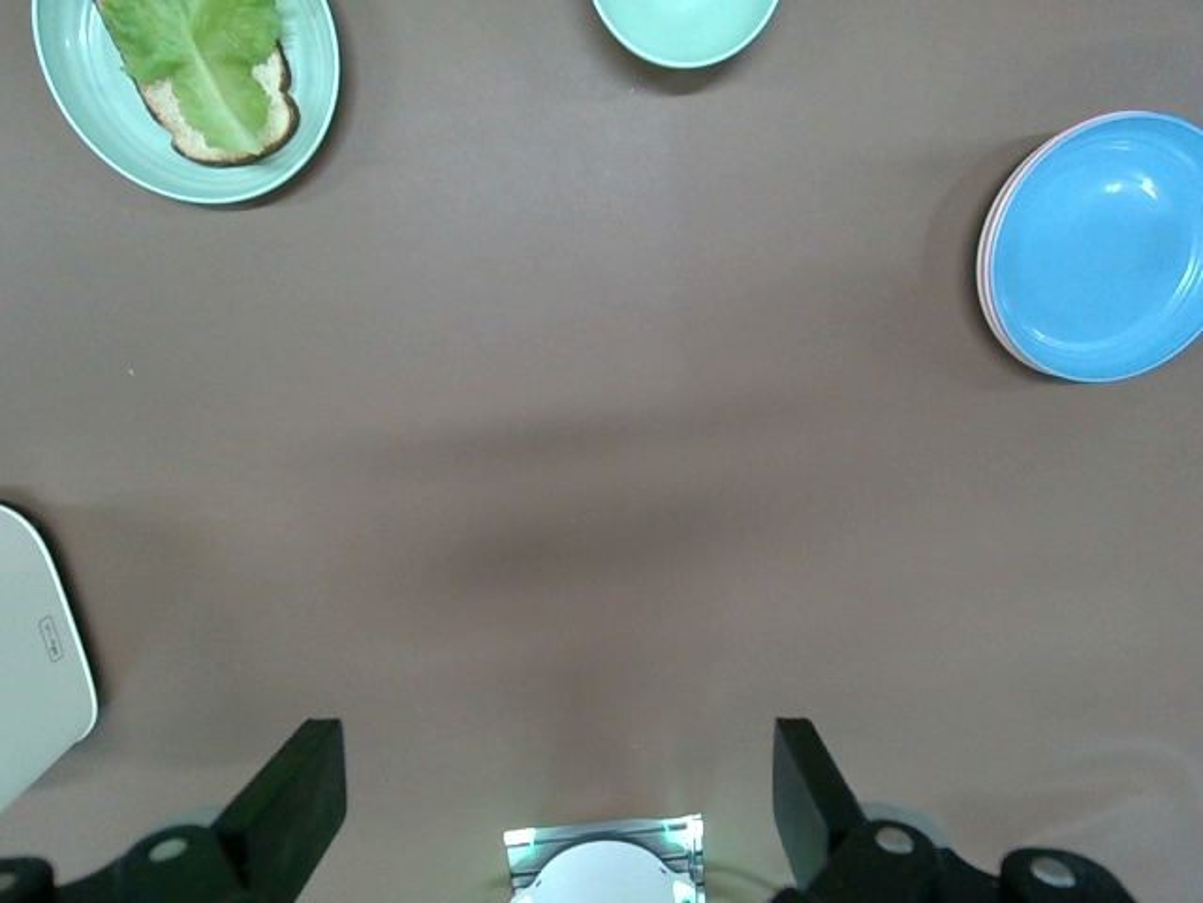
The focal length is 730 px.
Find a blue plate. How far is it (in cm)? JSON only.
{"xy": [1093, 268], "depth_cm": 57.9}
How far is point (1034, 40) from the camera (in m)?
0.540
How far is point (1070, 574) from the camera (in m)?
0.665
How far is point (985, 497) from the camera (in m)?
0.639
